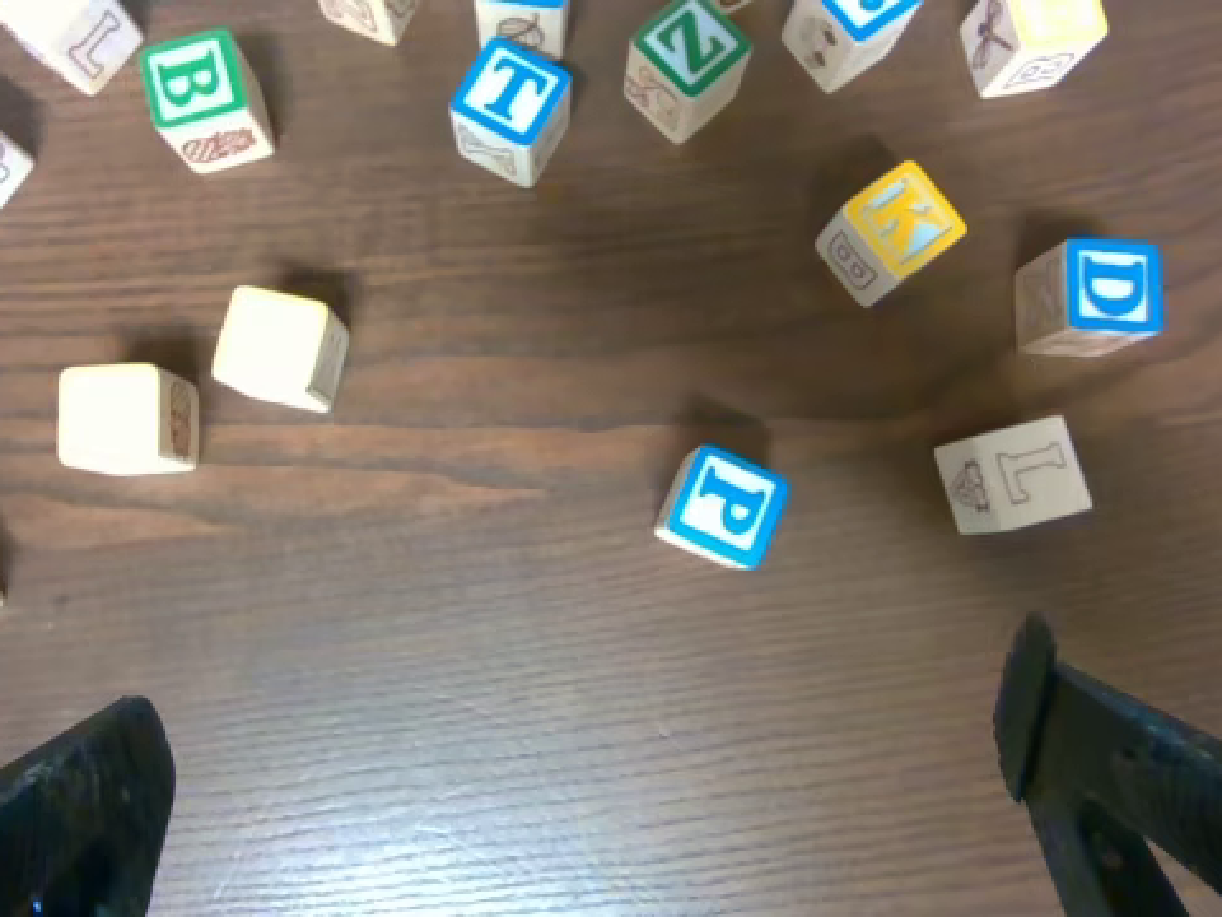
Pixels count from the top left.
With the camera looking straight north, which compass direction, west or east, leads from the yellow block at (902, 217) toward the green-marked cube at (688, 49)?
West
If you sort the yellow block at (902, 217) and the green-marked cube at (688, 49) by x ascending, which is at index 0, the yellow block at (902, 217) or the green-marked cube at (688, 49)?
The green-marked cube
